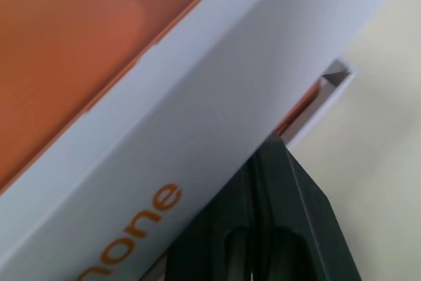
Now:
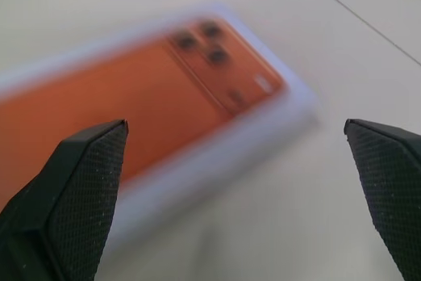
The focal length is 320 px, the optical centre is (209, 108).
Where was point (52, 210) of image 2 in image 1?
on the gripper
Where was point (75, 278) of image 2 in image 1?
on the gripper
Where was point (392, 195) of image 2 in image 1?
on the gripper
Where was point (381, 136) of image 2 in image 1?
on the gripper
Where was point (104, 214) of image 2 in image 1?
on the gripper
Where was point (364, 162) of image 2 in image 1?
on the gripper
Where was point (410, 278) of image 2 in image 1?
on the gripper
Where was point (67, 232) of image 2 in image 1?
on the gripper
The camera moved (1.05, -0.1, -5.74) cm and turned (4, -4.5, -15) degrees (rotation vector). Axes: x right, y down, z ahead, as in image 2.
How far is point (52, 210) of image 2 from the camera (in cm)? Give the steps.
Same point in image 1: it moves with the camera, so can't triangulate
Depth ≈ 5.8 cm
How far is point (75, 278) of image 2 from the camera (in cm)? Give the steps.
Same point in image 1: it moves with the camera, so can't triangulate
Depth ≈ 6.5 cm
